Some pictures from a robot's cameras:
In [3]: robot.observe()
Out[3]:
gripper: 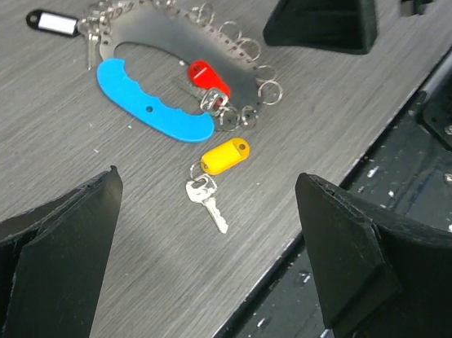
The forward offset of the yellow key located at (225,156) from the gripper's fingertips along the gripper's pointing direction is 0.09 meters.
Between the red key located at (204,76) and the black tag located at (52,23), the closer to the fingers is the red key.
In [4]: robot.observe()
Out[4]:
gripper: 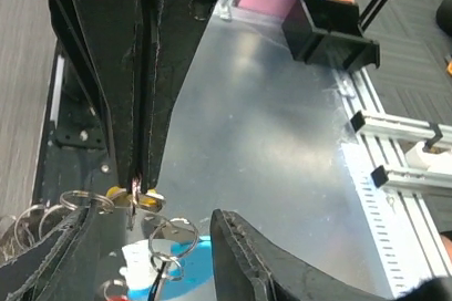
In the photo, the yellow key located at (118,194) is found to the left of the gripper.
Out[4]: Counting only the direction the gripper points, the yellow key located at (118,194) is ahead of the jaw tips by 0.02 meters.
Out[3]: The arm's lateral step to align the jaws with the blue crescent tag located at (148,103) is 0.06 meters to the left.
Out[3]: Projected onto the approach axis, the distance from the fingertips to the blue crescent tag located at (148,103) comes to 0.13 meters.
